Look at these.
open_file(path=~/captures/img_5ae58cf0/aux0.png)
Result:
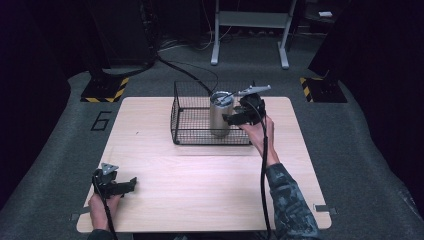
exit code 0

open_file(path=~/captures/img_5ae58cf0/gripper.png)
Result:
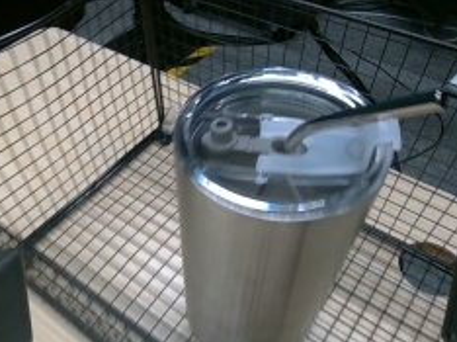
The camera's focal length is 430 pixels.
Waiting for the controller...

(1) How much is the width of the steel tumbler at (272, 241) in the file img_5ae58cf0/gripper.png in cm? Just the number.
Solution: 8.7
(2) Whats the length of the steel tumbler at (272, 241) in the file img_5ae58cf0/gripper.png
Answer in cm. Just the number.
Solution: 16.8
